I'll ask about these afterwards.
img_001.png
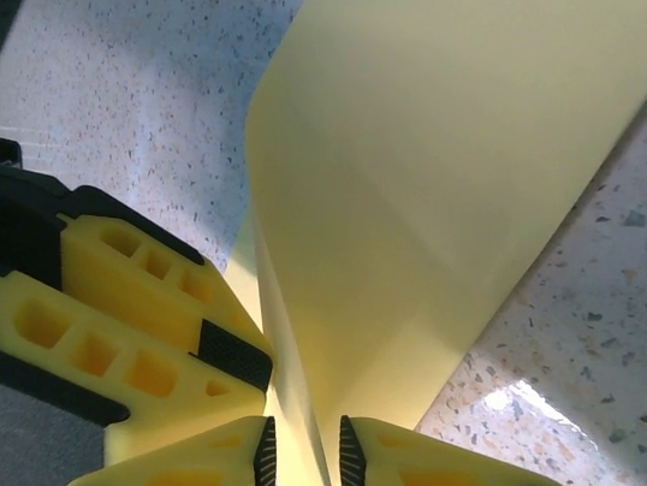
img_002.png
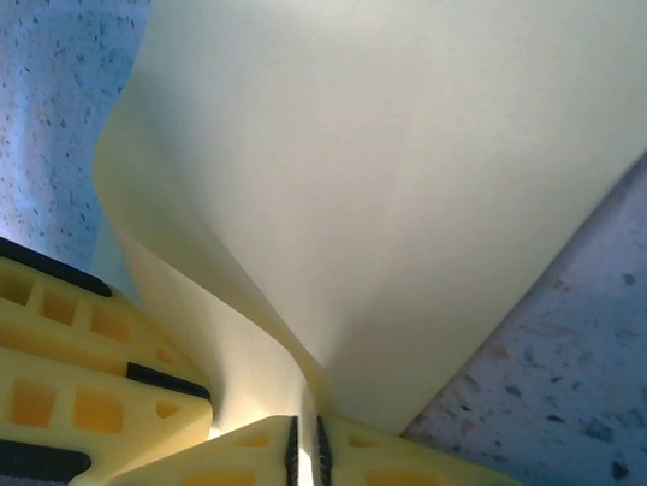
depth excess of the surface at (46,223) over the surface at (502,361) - 7.9 centimeters.
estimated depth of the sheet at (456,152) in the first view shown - 11.3 centimeters.
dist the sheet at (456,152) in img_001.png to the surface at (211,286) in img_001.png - 7.2 centimeters.
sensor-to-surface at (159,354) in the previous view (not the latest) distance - 9.8 centimeters.
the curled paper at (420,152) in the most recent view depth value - 7.2 centimeters.
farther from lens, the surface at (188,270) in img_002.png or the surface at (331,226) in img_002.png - The surface at (188,270) in img_002.png.
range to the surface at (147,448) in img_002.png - 8.4 centimeters.
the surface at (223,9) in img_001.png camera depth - 17.5 centimeters.
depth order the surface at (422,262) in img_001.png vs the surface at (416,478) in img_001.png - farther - The surface at (422,262) in img_001.png.
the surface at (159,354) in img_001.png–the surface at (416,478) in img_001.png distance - 5.8 centimeters.
